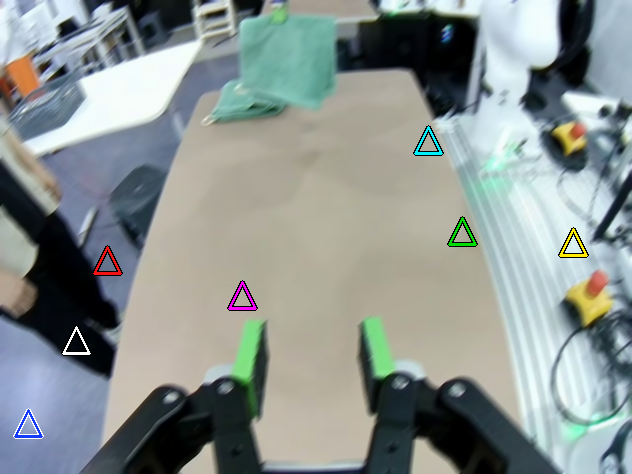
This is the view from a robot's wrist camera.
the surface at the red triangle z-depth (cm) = 178.9
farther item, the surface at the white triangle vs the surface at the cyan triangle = surface at the white triangle
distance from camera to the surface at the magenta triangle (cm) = 53.7
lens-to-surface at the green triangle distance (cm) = 55.4
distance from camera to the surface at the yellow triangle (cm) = 66.2
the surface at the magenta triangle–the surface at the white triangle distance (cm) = 72.4
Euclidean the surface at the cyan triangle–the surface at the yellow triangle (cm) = 41.0
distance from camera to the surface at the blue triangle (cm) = 120.5
